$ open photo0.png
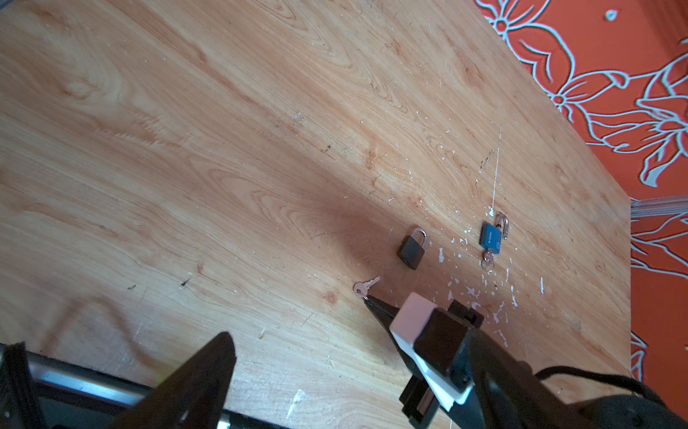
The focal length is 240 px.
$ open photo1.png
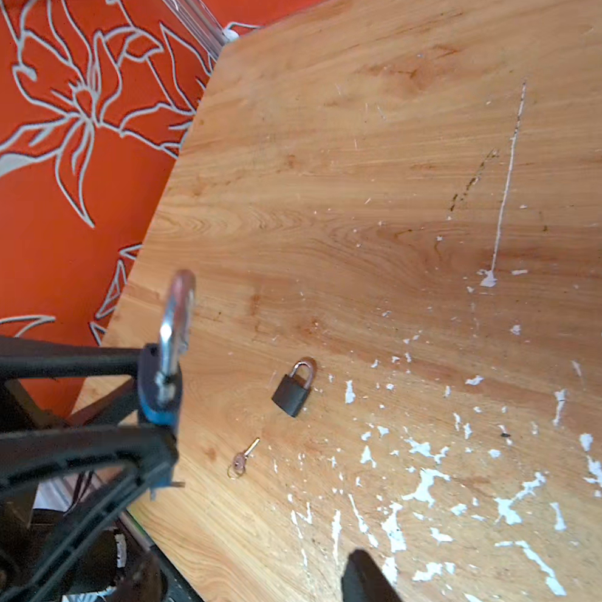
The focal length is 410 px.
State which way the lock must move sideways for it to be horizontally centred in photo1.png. Right
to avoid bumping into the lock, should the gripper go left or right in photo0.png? Left
